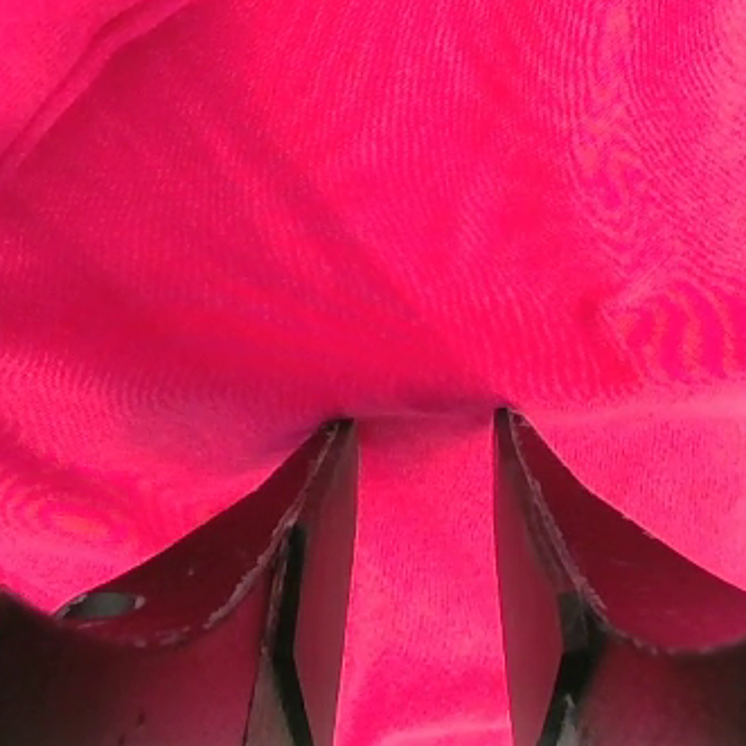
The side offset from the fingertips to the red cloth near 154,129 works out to 3.6 cm left.
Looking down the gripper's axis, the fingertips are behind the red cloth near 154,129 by 1.7 cm.
